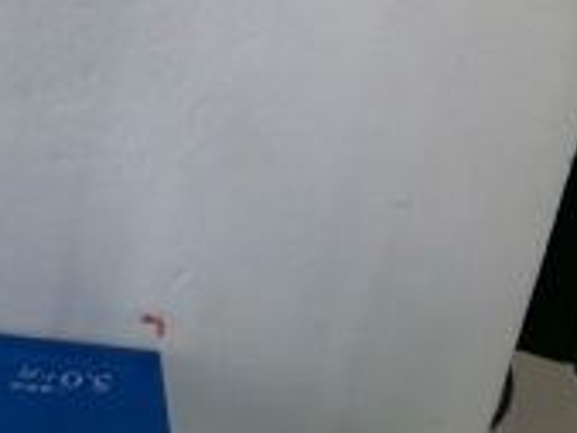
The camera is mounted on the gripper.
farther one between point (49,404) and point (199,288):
Point (199,288).
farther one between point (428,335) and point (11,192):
Point (428,335).
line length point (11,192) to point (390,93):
13.9 cm.
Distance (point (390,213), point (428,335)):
5.5 cm.
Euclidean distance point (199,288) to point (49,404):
7.2 cm.
